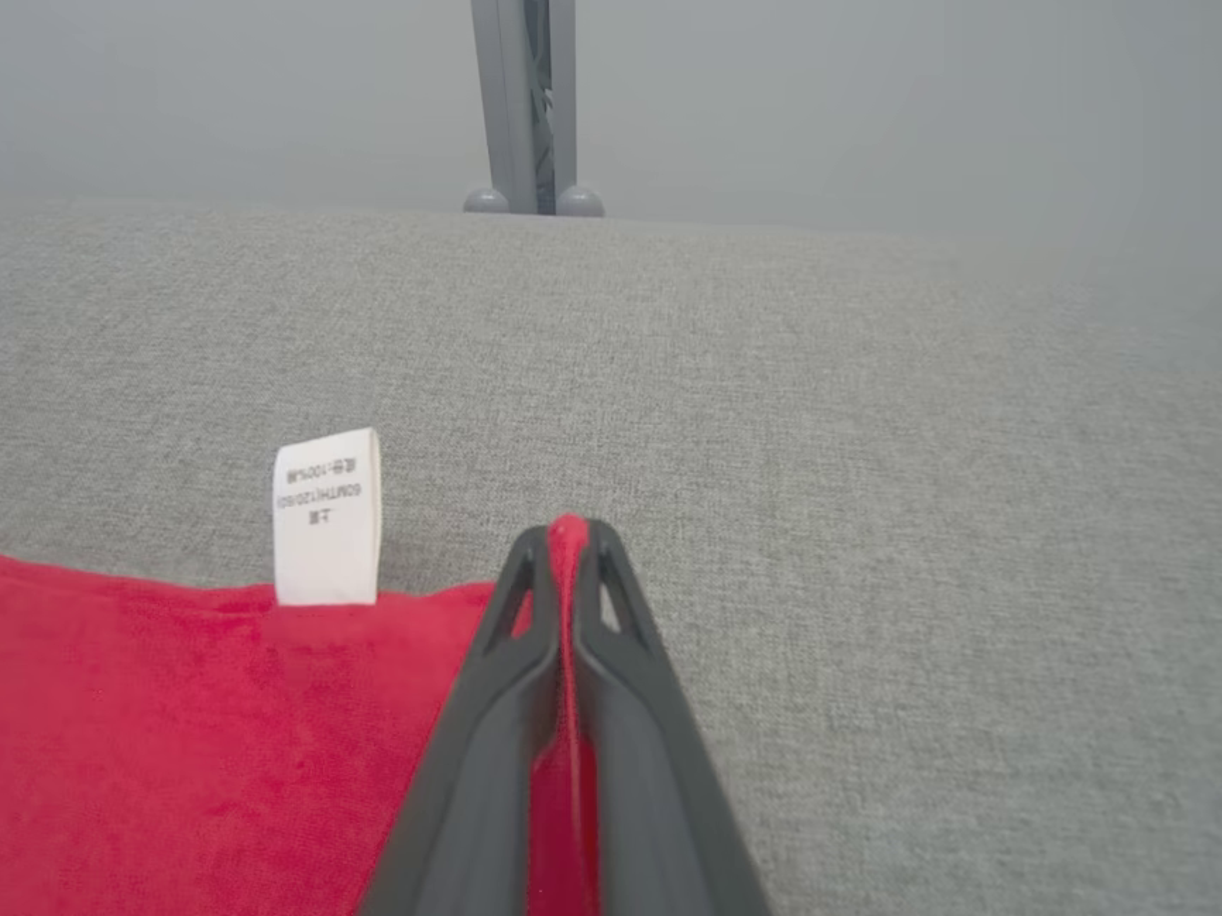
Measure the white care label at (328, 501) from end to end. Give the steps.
Physical size ≈ 3.1 cm
Edge pixels: (328, 436), (328, 604)
Size in the image = 604 − 436 = 168 px
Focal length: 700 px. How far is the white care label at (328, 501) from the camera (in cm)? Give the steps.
Distance = focal length × physical size / size in the image = 700 × 3.1 / 168 = 12.9 cm
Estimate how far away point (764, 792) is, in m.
0.12
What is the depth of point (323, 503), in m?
0.13
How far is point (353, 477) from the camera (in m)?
0.13
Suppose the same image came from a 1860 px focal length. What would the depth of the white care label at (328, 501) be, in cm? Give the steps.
Distance = focal length × physical size / size in the image = 1860 × 3.1 / 168 = 34.3 cm
